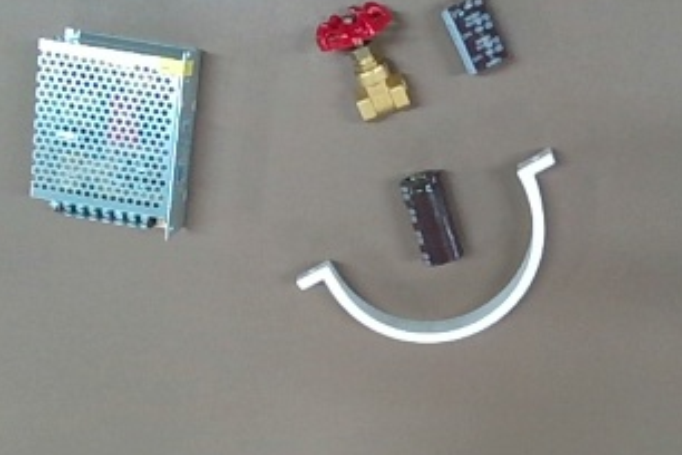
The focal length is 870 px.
i wonder if the perforated metal power-supply box is wider than 7cm
yes

What's the distance to the perforated metal power-supply box from the camera position (centimetres)? Round it.
58cm

Distance of the dark brown cylindrical capacitor at (422, 190) relative to the perforated metal power-supply box at (114, 99) (centimetres)? Round it.
21cm

